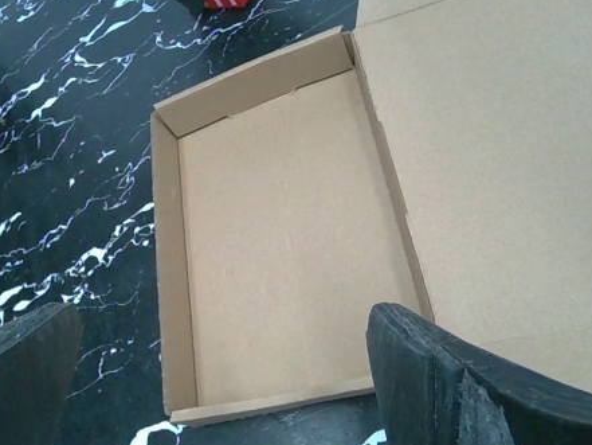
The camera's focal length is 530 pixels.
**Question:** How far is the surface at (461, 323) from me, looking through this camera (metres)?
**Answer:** About 0.228 meters

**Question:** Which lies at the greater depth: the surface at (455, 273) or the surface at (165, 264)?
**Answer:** The surface at (165, 264)

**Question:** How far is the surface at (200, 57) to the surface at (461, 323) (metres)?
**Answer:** About 0.276 meters

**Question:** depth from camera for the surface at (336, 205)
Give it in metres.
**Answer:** About 0.307 meters

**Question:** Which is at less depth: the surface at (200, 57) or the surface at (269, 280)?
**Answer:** The surface at (269, 280)

